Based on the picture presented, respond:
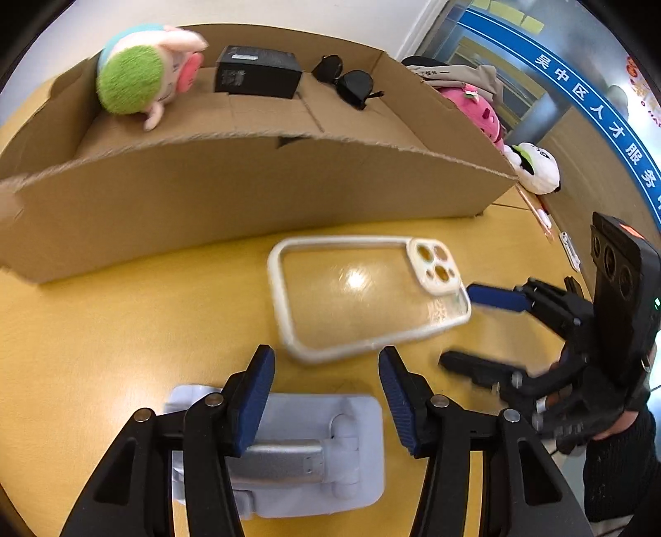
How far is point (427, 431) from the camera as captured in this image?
0.065 m

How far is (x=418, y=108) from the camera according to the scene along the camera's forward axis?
29.6 cm

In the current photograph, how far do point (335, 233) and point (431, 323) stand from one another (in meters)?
0.096

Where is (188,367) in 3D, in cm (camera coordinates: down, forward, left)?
(4.4, 11.4, 7.3)

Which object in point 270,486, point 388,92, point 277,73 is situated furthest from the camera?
point 388,92

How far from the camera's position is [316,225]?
170mm

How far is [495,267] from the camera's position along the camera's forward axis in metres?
0.243

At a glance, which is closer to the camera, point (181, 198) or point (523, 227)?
point (181, 198)

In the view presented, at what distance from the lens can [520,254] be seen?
0.288m

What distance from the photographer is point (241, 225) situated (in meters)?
0.136

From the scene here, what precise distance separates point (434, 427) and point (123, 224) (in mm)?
149

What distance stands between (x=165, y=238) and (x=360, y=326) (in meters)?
0.125

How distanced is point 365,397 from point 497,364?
0.084 m

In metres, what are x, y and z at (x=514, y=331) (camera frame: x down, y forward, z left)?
(0.050, 0.211, -0.199)

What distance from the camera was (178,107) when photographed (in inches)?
7.32

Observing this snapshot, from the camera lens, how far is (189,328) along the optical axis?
0.123m

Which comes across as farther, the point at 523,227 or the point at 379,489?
the point at 523,227

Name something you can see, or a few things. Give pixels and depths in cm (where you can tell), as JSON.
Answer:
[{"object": "clear phone case", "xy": [364, 298]}, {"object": "small black box", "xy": [256, 74], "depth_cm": 20.9}, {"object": "cardboard box", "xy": [248, 194], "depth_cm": 11.1}, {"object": "pale lavender phone stand", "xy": [289, 446], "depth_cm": 8.7}, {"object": "green-haired plush pig", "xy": [136, 79]}, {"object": "panda plush", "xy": [533, 165]}]
